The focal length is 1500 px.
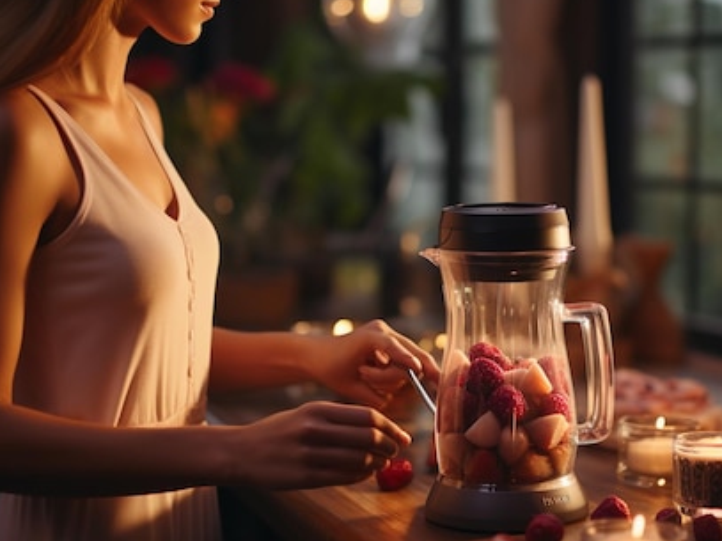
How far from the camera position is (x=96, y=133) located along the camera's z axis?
174cm

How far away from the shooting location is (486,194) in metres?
4.52

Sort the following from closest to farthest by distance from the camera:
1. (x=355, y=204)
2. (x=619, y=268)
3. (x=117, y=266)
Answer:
1. (x=117, y=266)
2. (x=619, y=268)
3. (x=355, y=204)

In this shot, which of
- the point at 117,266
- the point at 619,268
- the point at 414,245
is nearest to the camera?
the point at 117,266

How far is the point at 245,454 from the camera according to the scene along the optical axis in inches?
60.0

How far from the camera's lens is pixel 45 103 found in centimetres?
163

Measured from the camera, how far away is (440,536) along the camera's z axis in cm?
166

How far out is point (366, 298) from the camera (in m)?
4.01

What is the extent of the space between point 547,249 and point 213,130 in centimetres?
257

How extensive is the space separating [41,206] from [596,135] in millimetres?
1786

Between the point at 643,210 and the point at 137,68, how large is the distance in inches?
55.9

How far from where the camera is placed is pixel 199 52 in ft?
19.1

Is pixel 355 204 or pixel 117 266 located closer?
pixel 117 266

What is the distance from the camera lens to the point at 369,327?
73.6 inches

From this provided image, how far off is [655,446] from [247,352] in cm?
54

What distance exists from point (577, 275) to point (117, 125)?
1.59 metres

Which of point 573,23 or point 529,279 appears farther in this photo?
point 573,23

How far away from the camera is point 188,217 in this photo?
70.6 inches

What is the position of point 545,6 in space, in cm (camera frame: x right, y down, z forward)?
(44, -64, 361)

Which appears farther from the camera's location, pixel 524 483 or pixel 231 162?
pixel 231 162

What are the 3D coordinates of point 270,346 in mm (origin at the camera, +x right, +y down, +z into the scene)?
(-118, 100, 1976)

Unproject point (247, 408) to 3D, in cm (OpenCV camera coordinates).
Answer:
(-19, 23, 255)

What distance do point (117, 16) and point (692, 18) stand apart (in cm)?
203
